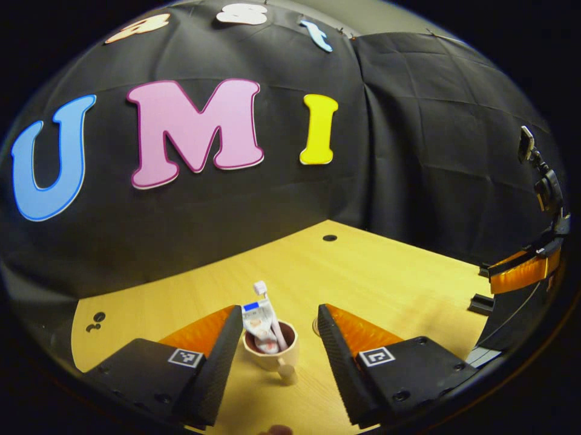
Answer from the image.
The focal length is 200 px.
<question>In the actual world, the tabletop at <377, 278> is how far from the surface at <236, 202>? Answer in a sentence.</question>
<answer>The real-world distance between the tabletop at <377, 278> and the surface at <236, 202> is approximately 17.8 inches.</answer>
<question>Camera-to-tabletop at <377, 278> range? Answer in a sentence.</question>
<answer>The tabletop at <377, 278> is at a depth of 17.3 inches.</answer>
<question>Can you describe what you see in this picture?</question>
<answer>A two-fingered gripper is over a wooden table with a cup holding a few items, in front of a black curtain decorated with large colorful letters.</answer>
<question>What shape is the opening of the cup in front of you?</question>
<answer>The cup's opening is round.</answer>
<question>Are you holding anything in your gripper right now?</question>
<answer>No, my gripper is open and there's nothing held between its fingers.</answer>
